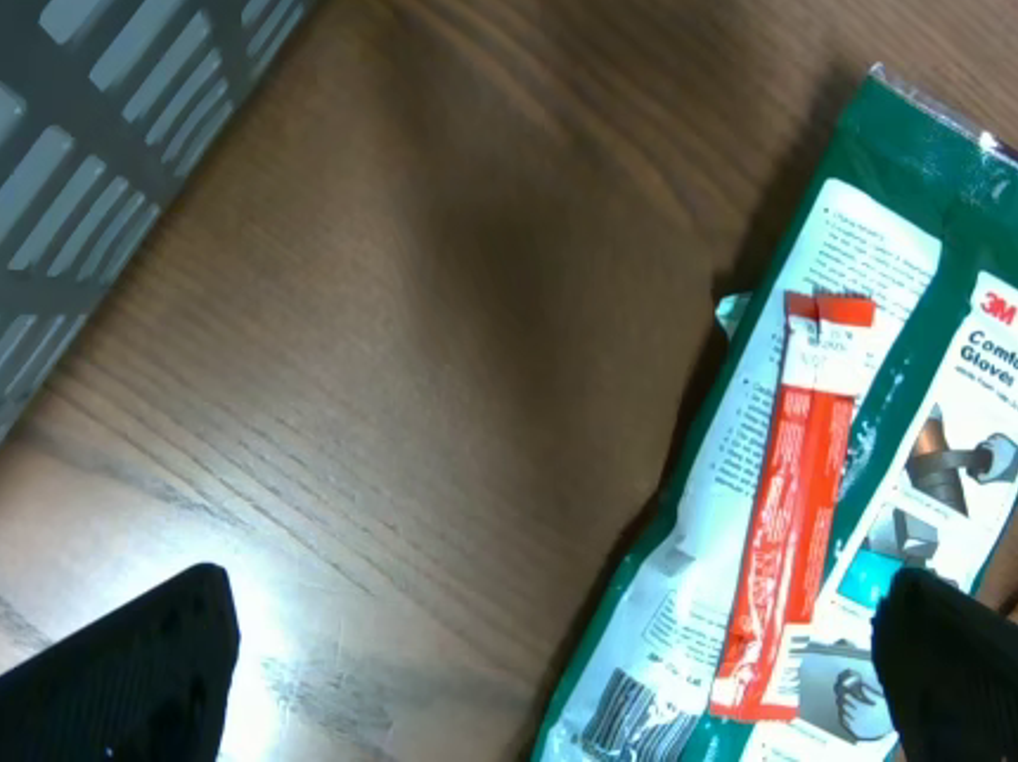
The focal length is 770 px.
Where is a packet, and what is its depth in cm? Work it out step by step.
Position in the image: (825, 358)
Edges: (756, 718), (836, 297)
Size in pixels = √((836 − 756)² + (718 − 297)²) = 429 px
Actual size ≈ 15.3 cm
Distance = focal length × actual size ÷ size in pixels = 770 × 15.3 ÷ 429 = 27.5 cm
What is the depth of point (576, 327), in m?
0.291
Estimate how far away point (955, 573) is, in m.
0.285
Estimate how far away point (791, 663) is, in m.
0.274
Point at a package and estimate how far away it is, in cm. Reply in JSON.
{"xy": [941, 230], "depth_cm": 27.5}
